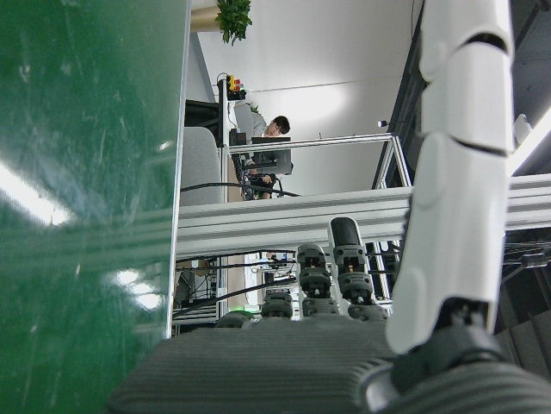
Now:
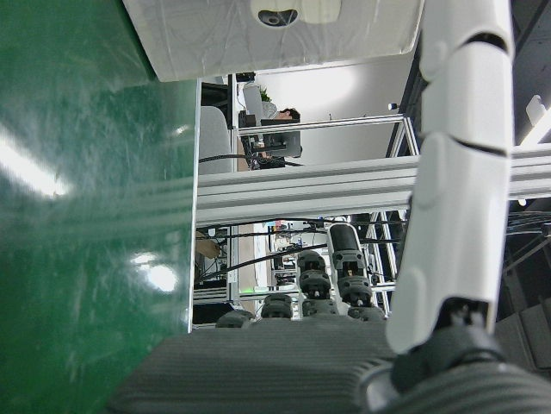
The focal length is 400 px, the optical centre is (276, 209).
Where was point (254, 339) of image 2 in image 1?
on the gripper
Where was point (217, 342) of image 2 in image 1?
on the gripper
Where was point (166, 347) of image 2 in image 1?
on the gripper
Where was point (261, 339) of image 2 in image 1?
on the gripper
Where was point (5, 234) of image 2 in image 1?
out of view
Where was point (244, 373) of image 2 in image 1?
on the gripper
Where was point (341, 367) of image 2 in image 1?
on the gripper
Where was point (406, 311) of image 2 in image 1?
on the gripper
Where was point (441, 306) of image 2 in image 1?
on the gripper
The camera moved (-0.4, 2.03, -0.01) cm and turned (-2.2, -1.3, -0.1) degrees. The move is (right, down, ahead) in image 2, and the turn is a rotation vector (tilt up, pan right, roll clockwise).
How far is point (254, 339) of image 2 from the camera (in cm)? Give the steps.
In image 1: it moves with the camera, so can't triangulate
Depth by eye ≈ 9.3 cm
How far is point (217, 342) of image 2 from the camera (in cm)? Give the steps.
In image 1: it moves with the camera, so can't triangulate
Depth by eye ≈ 9.3 cm
